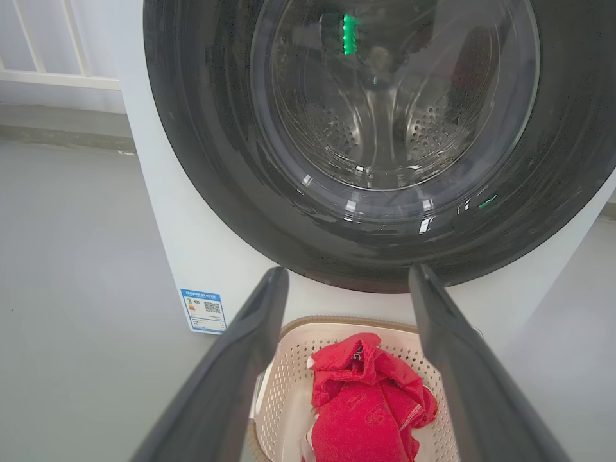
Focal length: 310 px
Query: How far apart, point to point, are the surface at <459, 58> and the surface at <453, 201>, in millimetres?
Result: I get 174 millimetres.
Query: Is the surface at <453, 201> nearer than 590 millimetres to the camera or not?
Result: Yes
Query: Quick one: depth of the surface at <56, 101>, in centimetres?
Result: 132.6 centimetres from the camera.
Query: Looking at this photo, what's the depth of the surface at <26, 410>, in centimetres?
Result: Estimated at 52.3 centimetres.
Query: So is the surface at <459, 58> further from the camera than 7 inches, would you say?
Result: Yes
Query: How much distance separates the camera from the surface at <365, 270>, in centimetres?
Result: It's 46.5 centimetres away.
